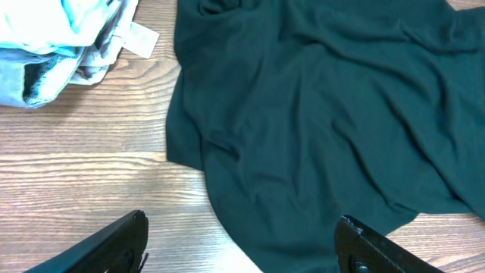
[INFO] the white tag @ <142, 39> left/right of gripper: left
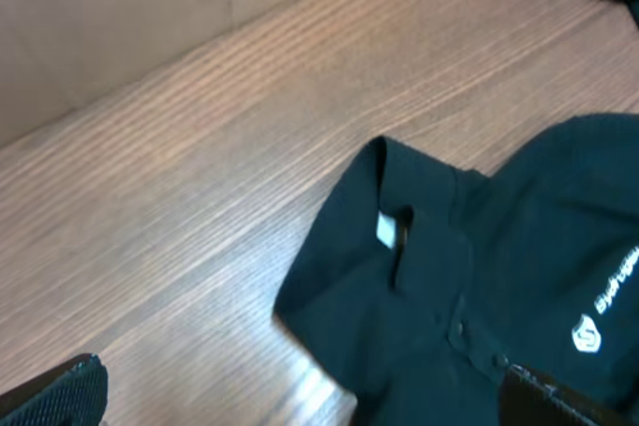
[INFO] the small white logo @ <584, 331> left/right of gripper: right
